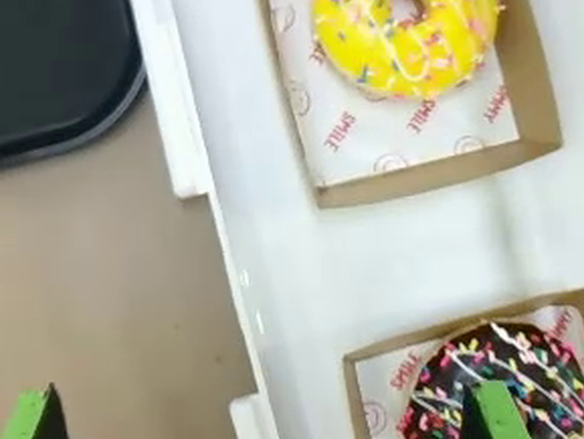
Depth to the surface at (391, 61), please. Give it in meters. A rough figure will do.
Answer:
0.33 m
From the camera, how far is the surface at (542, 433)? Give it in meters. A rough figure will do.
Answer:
0.33 m
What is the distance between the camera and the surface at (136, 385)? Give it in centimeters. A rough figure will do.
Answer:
36 cm
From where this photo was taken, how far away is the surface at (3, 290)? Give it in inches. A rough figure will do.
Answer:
14 in
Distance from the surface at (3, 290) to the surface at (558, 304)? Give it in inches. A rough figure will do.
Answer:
11 in
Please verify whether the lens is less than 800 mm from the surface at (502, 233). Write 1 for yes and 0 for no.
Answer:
1
